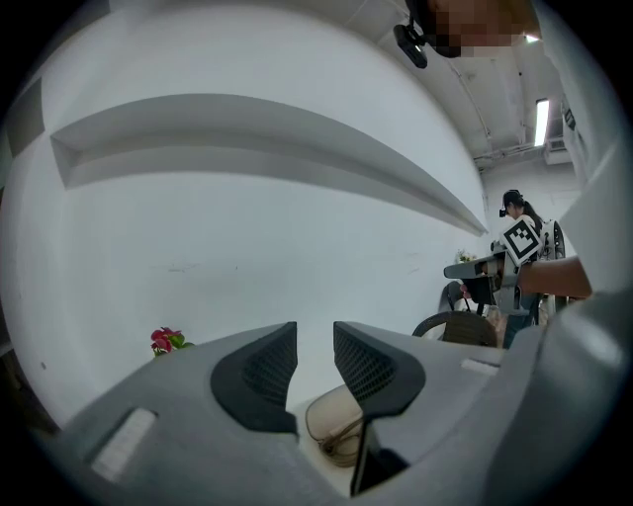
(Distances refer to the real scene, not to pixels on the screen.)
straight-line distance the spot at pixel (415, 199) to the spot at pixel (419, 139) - 14.3 in.
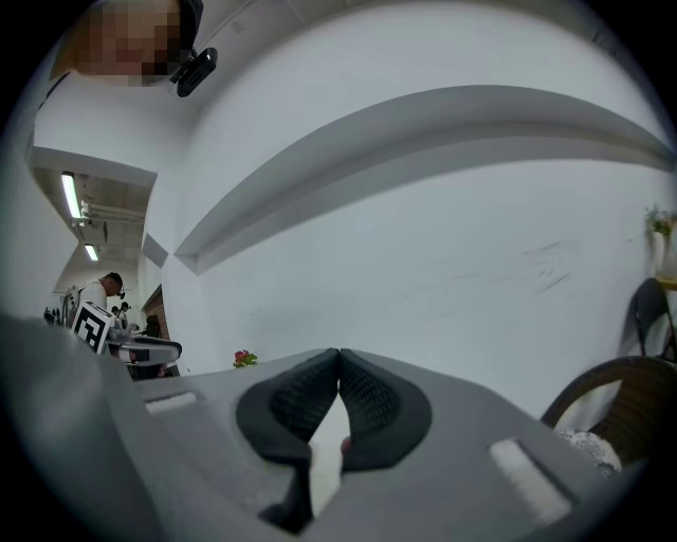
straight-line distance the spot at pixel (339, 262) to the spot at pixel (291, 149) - 14.0 in.
